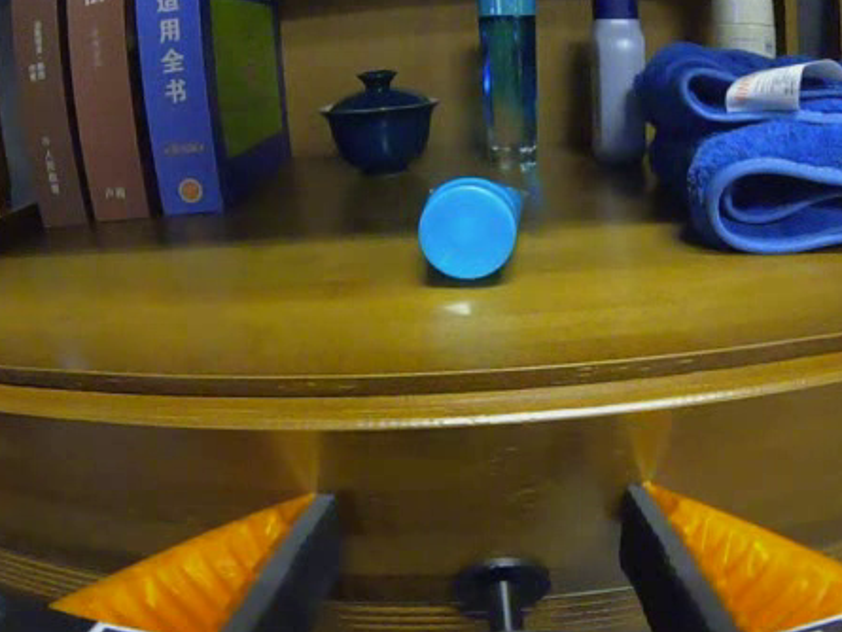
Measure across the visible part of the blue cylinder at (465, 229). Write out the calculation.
True size ≈ 3.0 cm
Endpoints: (418, 222), (515, 238)
Size in the image = √((515 − 418)² + (238 − 222)²) = 98 px
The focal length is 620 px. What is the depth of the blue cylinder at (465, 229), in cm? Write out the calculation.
Distance = focal length × true size / size in the image = 620 × 3.0 / 98 = 19.0 cm
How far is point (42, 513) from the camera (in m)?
0.133
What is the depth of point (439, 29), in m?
0.433
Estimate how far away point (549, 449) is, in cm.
12.7
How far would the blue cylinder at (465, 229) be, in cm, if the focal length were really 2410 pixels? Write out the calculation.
Distance = focal length × true size / size in the image = 2410 × 3.0 / 98 = 73.8 cm
